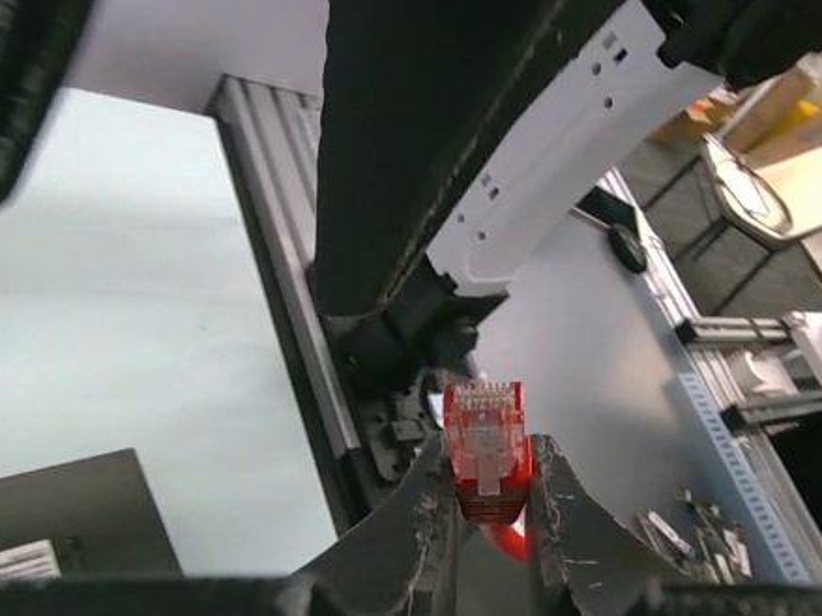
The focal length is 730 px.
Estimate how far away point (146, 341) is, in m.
0.482
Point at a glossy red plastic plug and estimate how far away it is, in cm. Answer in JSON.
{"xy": [489, 450], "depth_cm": 11.9}
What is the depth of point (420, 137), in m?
0.108
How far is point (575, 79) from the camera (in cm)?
36.3
